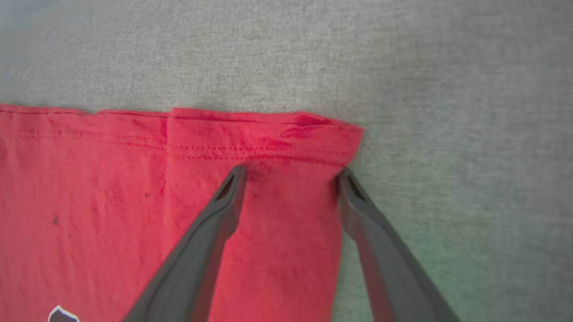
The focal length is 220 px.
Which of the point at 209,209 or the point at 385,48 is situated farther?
the point at 385,48

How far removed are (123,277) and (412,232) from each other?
179mm

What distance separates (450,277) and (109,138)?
8.25 inches

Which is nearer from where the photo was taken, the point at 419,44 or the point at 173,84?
the point at 419,44

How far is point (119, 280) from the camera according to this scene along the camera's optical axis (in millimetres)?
143

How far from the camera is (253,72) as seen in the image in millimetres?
120

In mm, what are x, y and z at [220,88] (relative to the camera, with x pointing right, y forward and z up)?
(-37, 124, 40)

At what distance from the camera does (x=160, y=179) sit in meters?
0.134

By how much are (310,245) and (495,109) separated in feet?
0.339

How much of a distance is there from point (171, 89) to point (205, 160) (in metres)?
0.052

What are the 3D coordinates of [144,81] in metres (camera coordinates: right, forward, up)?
(-0.091, 0.139, 0.050)

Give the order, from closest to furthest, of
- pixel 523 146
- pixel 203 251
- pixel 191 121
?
1. pixel 203 251
2. pixel 523 146
3. pixel 191 121

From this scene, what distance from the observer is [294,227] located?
109 millimetres

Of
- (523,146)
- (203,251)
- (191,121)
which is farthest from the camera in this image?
(191,121)

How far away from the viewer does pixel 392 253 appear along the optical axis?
0.213ft

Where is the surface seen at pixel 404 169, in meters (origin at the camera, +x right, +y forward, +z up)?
(0.055, 0.100, -0.005)

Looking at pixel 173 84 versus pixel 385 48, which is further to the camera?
pixel 173 84

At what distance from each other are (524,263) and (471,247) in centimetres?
2.3

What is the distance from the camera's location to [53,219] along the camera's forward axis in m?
0.160

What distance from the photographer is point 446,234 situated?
9.6cm

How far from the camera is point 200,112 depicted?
125 millimetres

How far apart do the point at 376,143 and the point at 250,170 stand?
6.4 cm

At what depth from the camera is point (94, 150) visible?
14.7 cm
